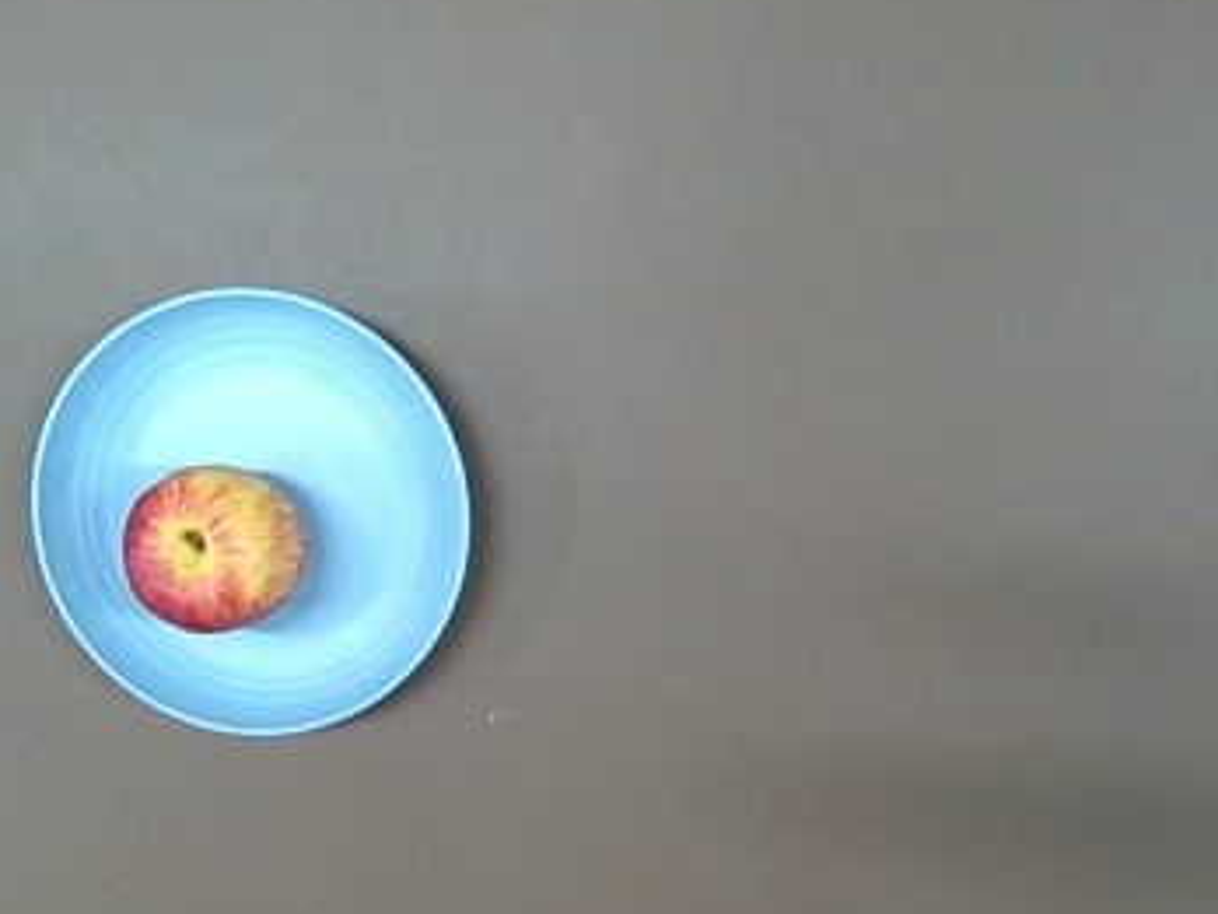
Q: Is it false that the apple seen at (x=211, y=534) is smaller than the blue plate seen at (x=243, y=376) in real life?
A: no
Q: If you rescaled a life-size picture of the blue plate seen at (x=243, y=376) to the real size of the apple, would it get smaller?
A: yes
